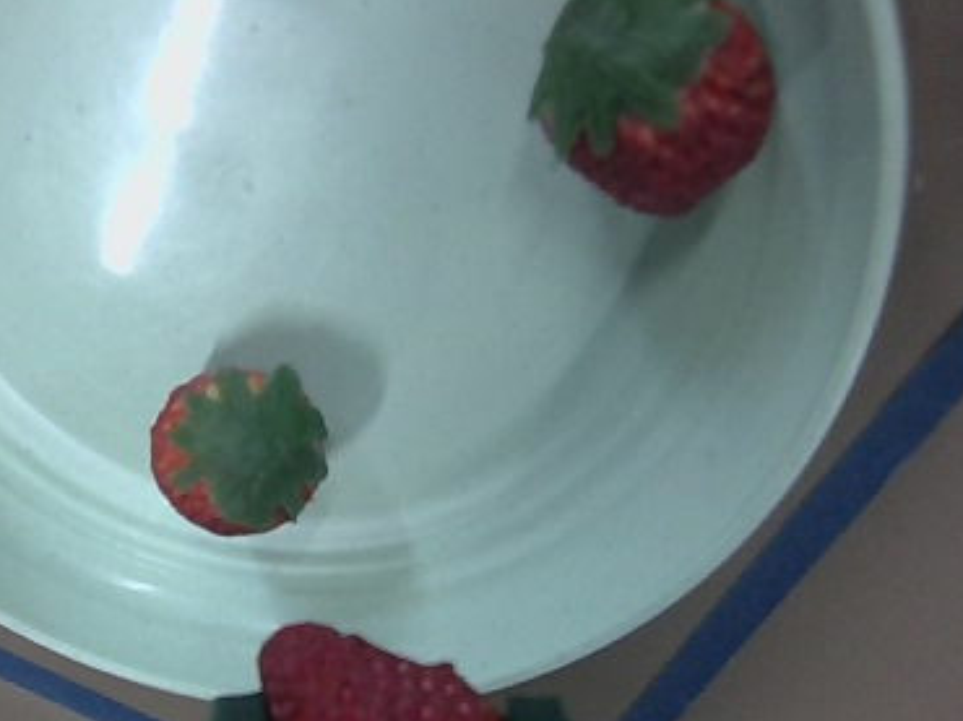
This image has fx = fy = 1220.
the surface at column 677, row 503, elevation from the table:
0.019 m
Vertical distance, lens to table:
0.198 m
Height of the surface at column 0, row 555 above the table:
0.020 m
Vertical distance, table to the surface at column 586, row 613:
0.022 m
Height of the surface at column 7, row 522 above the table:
0.016 m
